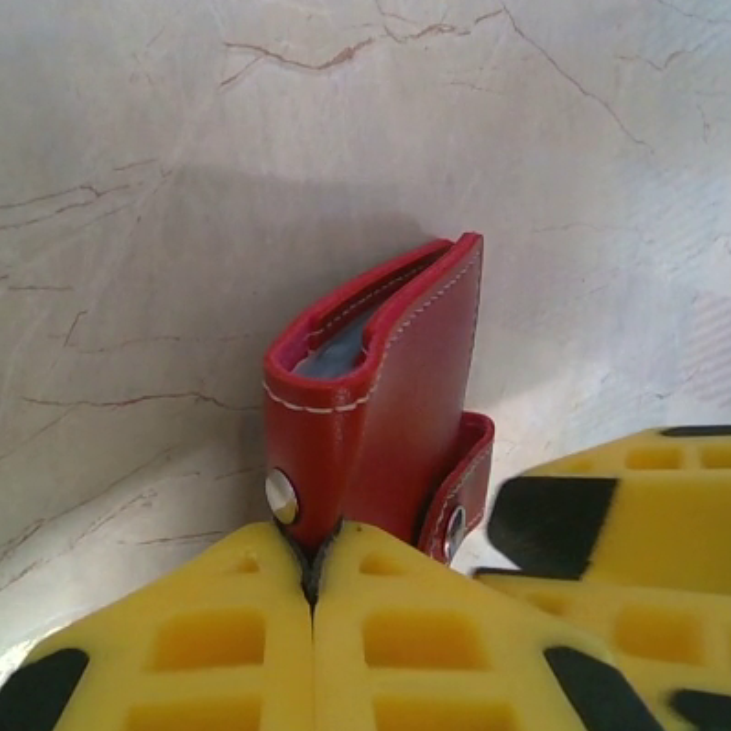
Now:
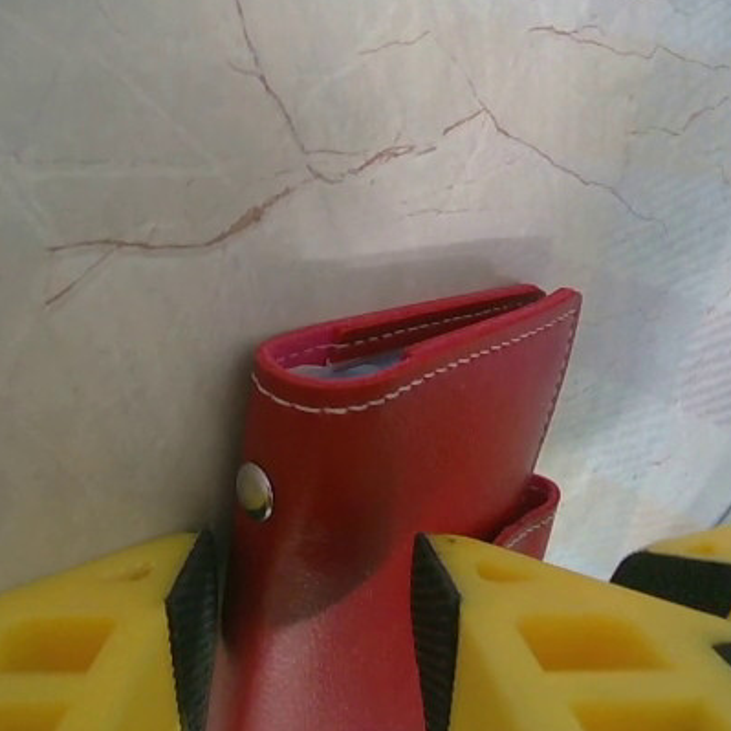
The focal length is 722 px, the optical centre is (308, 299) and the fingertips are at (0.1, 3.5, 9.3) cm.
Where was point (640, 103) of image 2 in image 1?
[626, 33]
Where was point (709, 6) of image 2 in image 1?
out of view
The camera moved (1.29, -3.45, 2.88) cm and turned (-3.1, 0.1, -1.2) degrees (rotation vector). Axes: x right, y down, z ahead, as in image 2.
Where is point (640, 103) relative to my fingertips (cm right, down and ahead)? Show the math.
In image 1: (626, 33)
Lens distortion: small
Without the rotation = (626, 33) rotated by (3.1, -0.1, 1.2) degrees = (637, -5)
Disparity in y = -5 - 103 = -108 px
Pixels from centre = -5 - 299 = -304 px
Depth = (focal length * move down - pixels from centre * move ahead) / disparity = (722 * (-3.45) - (-304) * 2.88) / (-108) = (-2490.9 - (-875.52)) / (-108) = -1615.38 / (-108) = 15.0 cm
Right of the camera = (x - centre x) * depth / focal length = (640 - 308) * 15.0 / 722 = 6.9 cm
Down from the camera = (y - centre y) * depth / focal length = (103 - 299) * 15.0 / 722 = -4.1 cm
Offset = (right, down, depth) - fingertips = (6.9, -4.1, 15.0) - (0.1, 3.5, 9.3) = (6.8, -7.6, 5.7) cm
If I closed now, would that point be between the fingertips? no
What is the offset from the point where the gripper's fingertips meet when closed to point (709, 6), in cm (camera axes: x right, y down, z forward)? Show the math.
In image 1: out of view, so can't triangulate
Depth ~ 15.6 cm
Right of the camera ~ 8.8 cm
Down from the camera ~ -6.4 cm
Offset = (right, down, depth) - fingertips = (8.8, -6.4, 15.6) - (0.1, 3.5, 9.3) = (8.7, -9.9, 6.3) cm
If I closed now, would that point be between the fingertips? no
